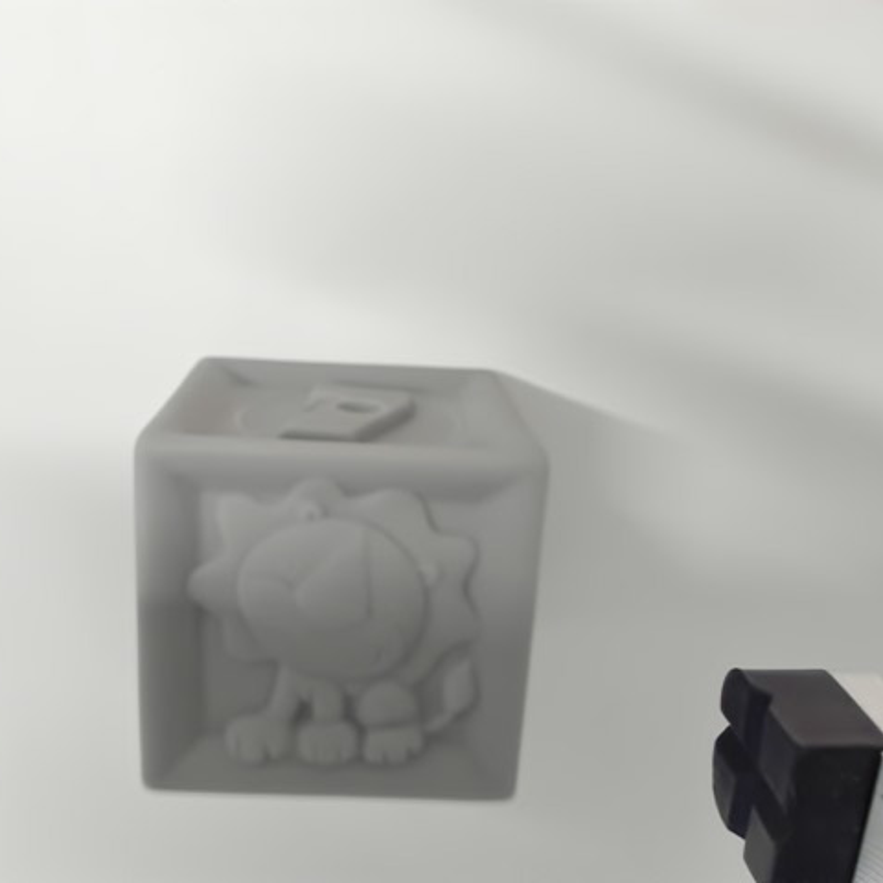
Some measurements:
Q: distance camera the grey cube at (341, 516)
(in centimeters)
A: Roughly 12.4 cm from the viewpoint.
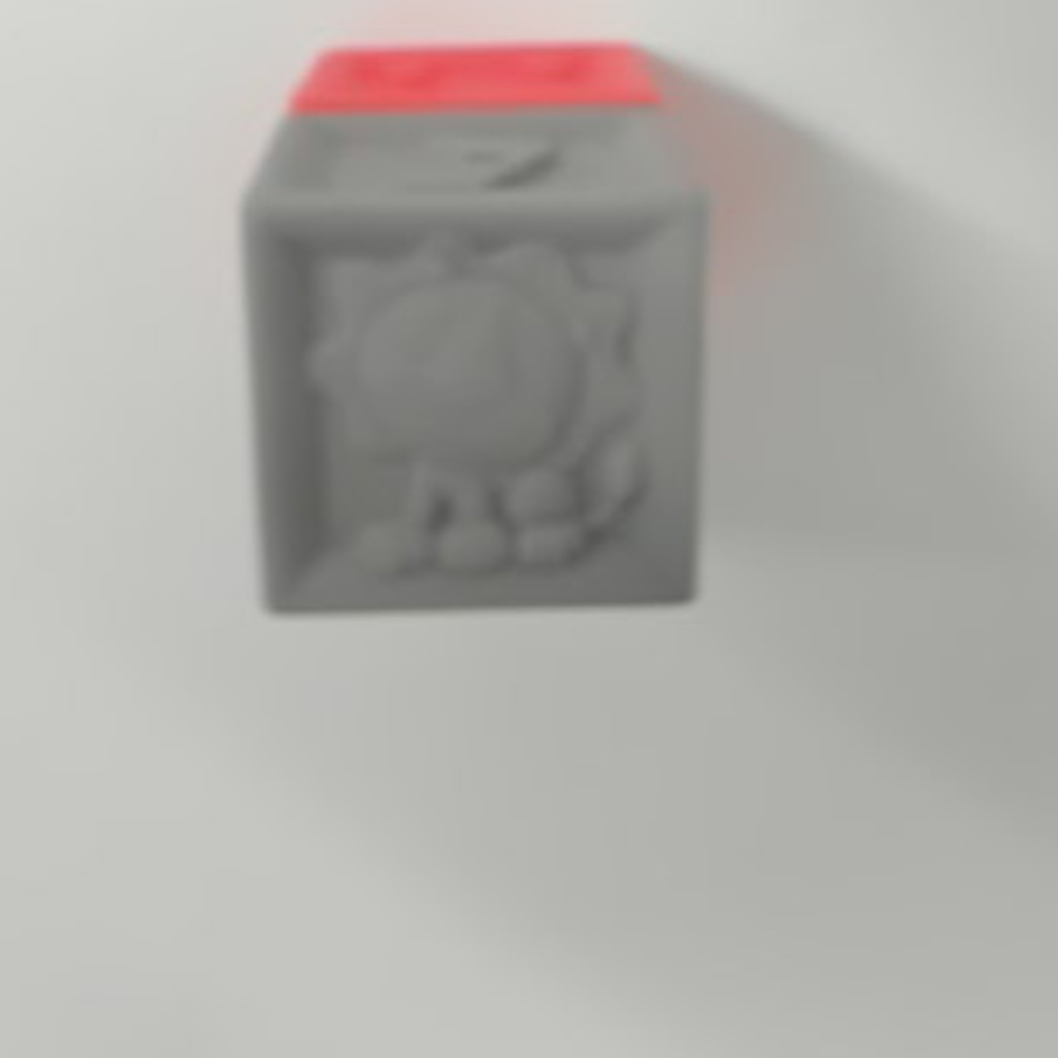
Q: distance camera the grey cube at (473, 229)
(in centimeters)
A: Roughly 20.6 cm from the viewpoint.
